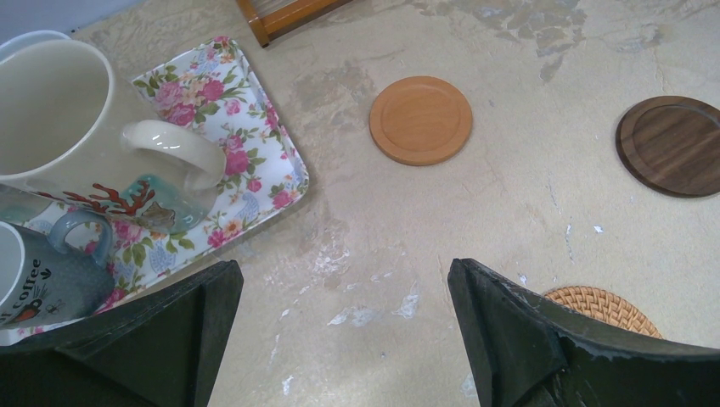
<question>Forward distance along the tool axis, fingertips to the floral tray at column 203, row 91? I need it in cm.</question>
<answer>It's 25 cm.</answer>
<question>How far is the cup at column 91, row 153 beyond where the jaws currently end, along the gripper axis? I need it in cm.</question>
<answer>Looks like 7 cm.</answer>
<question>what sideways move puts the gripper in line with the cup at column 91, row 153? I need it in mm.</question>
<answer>Should be 141 mm to the left.</answer>
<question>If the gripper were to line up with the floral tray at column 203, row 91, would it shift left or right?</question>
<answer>I'd say left.</answer>
